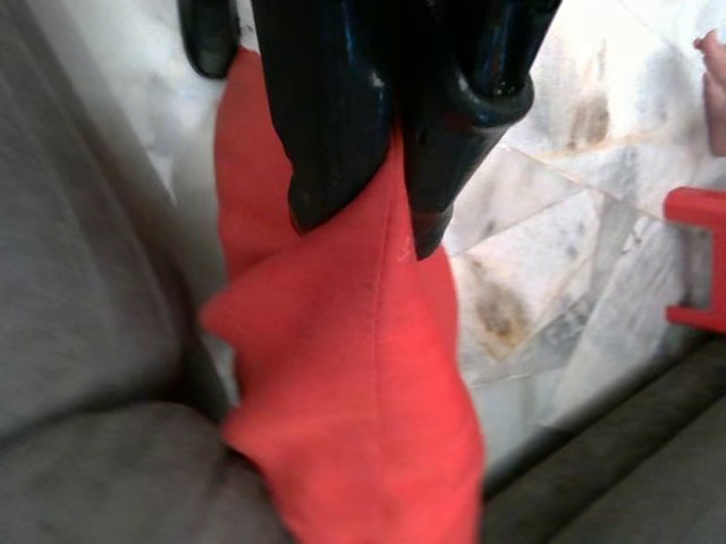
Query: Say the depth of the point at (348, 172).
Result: 6.3 centimetres
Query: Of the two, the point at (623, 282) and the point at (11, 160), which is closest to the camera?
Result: the point at (11, 160)
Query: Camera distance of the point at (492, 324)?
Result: 87.2 centimetres
